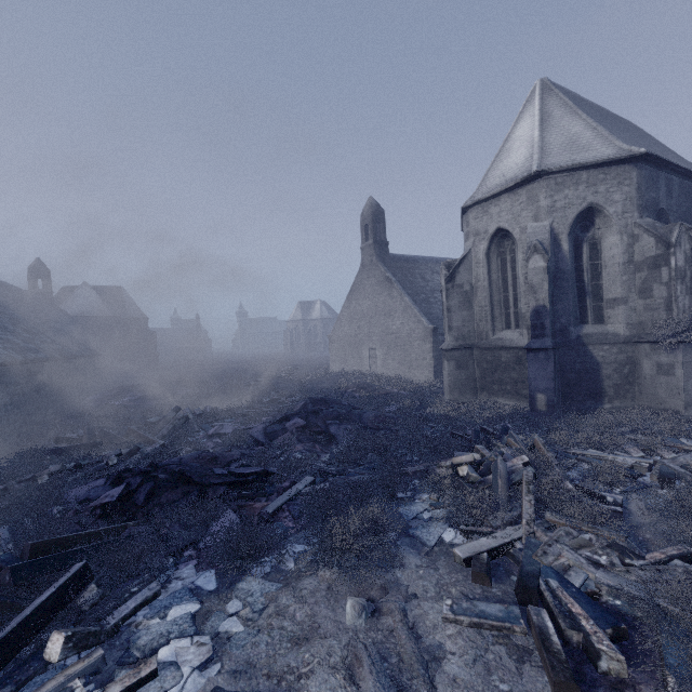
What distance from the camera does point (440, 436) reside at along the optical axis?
8820mm

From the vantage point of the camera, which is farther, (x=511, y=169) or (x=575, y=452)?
(x=511, y=169)

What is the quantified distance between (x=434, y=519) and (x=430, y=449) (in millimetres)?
2589

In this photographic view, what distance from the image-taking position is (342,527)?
471cm

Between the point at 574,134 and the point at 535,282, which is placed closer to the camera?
the point at 535,282

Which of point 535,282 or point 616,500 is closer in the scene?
point 616,500

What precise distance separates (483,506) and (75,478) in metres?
7.95

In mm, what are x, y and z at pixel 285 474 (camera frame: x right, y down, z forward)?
(-1201, 2563, 6922)

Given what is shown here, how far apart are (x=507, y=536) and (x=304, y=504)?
3169 millimetres

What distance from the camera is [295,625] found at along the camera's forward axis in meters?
3.54

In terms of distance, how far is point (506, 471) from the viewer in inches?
234

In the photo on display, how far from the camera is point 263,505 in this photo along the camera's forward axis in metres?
5.86

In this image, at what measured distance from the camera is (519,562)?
4121 mm

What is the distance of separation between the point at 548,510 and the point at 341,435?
503cm

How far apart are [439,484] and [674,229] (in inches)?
372

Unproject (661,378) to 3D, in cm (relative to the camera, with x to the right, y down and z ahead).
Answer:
(868, 91, 952)

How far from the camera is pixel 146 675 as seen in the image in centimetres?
299

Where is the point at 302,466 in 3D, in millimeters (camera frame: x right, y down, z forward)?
(-941, 2592, 7438)

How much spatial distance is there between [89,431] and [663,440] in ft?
48.5

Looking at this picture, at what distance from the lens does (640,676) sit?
2871 millimetres

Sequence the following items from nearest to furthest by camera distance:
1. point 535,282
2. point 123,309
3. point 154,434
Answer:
point 535,282 < point 154,434 < point 123,309

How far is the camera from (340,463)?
7.63 metres

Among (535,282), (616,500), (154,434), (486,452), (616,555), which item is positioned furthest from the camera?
(154,434)
